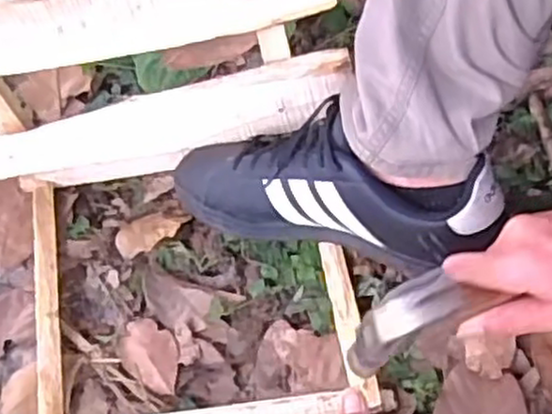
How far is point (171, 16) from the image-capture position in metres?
0.53

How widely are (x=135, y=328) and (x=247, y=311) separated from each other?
9.2 cm

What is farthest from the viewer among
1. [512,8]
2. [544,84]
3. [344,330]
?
[544,84]

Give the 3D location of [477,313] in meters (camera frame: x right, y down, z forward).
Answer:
(0.125, 0.065, 0.459)

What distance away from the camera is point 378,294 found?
58.2 centimetres

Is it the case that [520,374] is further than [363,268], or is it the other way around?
[363,268]

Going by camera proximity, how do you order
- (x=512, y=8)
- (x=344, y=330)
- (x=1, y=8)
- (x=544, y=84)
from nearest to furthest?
1. (x=512, y=8)
2. (x=1, y=8)
3. (x=344, y=330)
4. (x=544, y=84)

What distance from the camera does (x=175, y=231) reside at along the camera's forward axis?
2.128 feet

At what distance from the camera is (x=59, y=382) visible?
0.59 metres

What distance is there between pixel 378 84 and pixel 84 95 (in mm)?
375

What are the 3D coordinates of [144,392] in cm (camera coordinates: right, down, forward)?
(-10.0, 14.0, 58.3)

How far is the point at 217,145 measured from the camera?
64.4cm

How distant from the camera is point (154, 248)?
649mm

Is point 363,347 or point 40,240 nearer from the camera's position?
point 363,347

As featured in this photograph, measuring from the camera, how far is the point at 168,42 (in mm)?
558

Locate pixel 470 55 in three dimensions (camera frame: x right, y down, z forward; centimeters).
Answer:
(12.7, -9.9, 46.9)

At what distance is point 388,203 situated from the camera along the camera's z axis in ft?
1.70

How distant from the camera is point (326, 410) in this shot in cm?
55.6

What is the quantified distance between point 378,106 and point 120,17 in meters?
0.20

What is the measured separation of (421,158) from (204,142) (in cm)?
22.6

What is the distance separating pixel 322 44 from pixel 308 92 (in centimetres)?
14.2

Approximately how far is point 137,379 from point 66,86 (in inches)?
12.20

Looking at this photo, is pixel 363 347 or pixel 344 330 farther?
pixel 344 330
